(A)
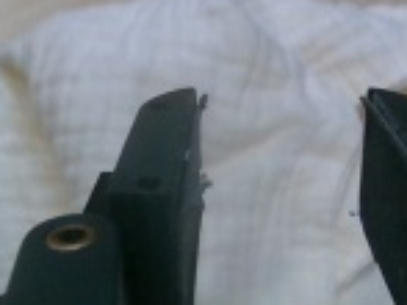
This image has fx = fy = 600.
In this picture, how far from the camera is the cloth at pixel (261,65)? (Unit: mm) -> 192 mm
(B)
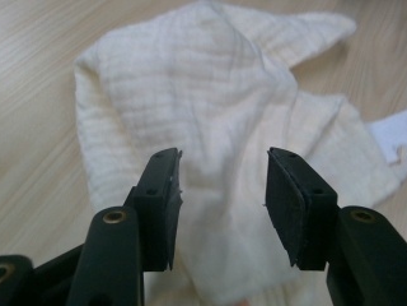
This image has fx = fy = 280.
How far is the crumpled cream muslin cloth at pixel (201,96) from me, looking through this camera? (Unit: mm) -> 168 mm
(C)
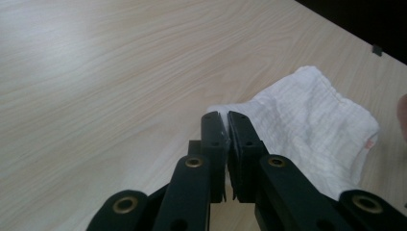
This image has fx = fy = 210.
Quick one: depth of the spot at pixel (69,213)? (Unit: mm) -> 144 mm
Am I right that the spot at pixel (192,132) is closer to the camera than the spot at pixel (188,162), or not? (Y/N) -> N
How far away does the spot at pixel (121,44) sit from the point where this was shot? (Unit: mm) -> 260 mm
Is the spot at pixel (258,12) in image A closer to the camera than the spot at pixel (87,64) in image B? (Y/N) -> N
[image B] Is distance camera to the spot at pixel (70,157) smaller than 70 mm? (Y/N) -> N
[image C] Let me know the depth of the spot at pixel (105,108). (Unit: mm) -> 200 mm
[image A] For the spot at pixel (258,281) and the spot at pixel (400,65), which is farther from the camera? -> The spot at pixel (400,65)
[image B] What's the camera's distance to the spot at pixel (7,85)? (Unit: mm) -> 173 mm
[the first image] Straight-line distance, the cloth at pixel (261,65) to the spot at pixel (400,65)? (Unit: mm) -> 66 mm
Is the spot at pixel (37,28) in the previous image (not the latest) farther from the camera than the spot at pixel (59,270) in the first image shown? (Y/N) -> Y
